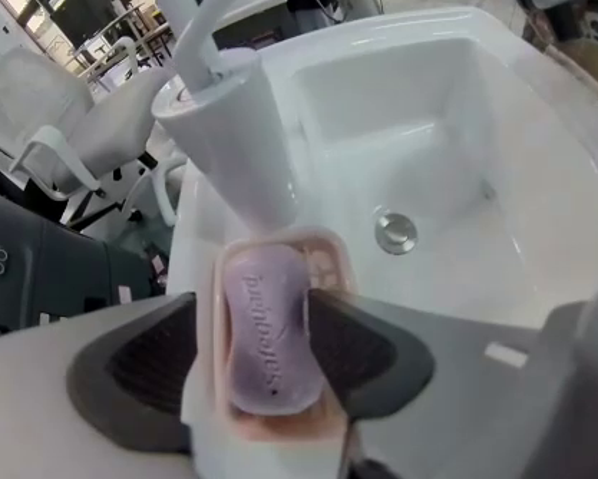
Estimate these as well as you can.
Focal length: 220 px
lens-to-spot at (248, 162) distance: 9 cm
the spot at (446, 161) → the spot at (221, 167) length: 36 cm
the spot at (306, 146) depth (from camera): 19 cm
